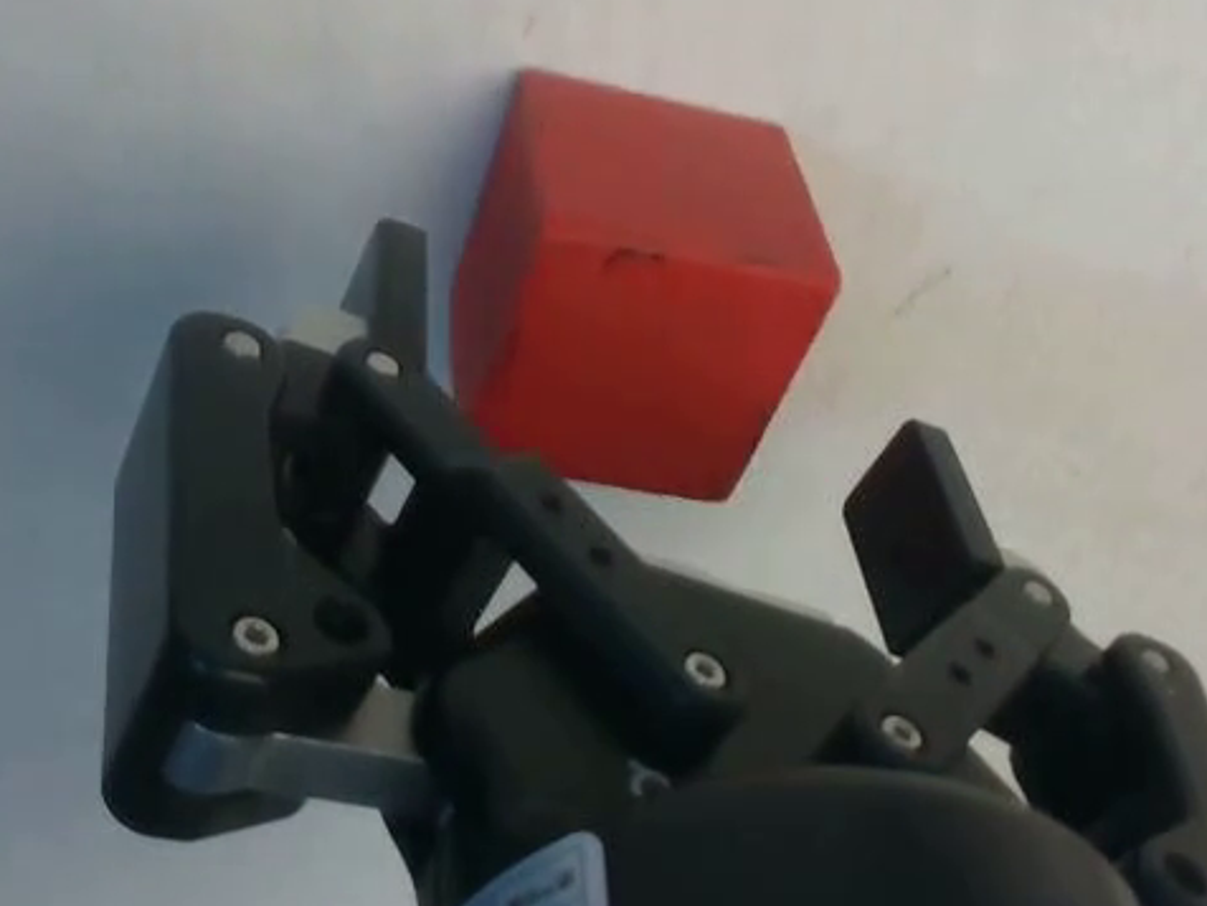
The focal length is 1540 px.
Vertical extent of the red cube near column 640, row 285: 60 mm.
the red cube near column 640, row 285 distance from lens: 229 mm.
